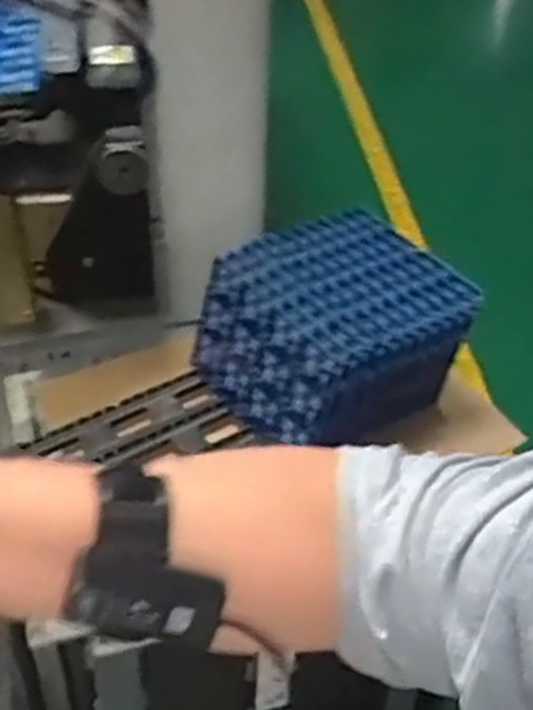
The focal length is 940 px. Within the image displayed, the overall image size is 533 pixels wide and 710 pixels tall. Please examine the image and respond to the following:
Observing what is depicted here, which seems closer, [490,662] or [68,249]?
[490,662]

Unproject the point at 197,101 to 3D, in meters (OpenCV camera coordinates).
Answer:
(-0.083, -0.304, 1.152)

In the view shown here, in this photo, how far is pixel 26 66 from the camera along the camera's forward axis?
0.807 m

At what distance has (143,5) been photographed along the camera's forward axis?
105.3 centimetres

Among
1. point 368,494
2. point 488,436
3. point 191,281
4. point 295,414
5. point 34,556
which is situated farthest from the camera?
point 191,281

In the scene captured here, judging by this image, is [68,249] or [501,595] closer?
[501,595]

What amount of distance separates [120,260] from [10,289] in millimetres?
134

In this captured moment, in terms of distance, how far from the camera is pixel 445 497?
43.8 centimetres

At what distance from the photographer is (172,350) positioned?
1035 millimetres

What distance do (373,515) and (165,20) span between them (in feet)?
2.526

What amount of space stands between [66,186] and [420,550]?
62.7 cm

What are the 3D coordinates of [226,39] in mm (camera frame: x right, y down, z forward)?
(-46, -360, 1097)

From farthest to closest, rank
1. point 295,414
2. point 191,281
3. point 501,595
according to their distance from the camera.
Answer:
point 191,281 > point 295,414 > point 501,595

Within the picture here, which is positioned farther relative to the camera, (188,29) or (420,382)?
(188,29)

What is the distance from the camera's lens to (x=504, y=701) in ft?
1.230

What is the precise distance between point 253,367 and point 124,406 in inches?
5.78

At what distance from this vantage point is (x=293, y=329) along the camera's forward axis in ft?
2.855

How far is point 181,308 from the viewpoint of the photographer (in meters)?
1.250

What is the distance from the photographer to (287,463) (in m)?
0.485

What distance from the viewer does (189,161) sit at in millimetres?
1191

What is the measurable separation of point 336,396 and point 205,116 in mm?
463

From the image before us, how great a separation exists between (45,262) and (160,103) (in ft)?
0.883

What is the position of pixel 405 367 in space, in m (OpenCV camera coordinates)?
(0.133, 0.013, 0.909)
